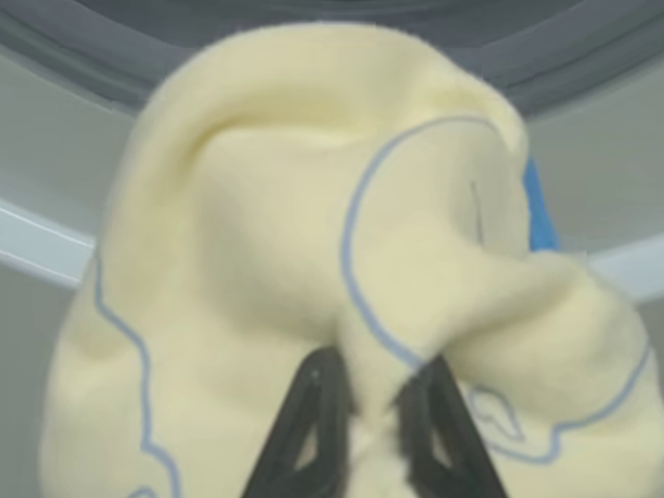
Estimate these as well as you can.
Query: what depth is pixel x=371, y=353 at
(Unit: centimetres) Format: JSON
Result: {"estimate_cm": 9.6}
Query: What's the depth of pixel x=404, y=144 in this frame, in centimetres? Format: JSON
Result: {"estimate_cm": 11.3}
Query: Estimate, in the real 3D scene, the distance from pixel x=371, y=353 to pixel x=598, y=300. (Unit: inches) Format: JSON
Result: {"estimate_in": 1.4}
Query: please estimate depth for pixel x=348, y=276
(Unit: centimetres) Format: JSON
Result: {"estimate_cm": 10.1}
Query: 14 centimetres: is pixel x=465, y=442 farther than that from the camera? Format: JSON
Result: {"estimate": false}
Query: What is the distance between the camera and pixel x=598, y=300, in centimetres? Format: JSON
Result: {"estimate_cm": 10.9}
